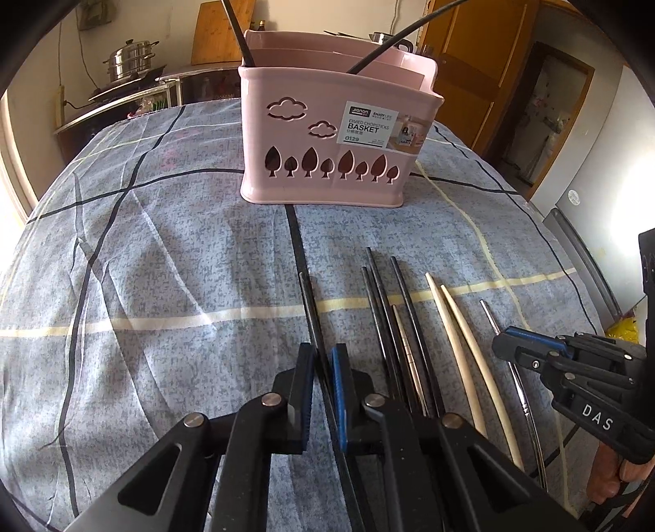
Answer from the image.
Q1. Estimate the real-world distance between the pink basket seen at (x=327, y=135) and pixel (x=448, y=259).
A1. 13.3 centimetres

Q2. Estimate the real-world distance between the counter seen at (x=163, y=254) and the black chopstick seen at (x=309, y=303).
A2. 10.6 centimetres

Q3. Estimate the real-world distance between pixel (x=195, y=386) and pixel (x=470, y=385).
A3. 15.5 centimetres

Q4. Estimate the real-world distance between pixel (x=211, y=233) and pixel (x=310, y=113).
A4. 10.7 centimetres

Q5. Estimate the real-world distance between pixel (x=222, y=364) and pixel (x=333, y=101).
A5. 17.1 centimetres

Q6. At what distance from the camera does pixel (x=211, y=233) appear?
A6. 16.1 centimetres

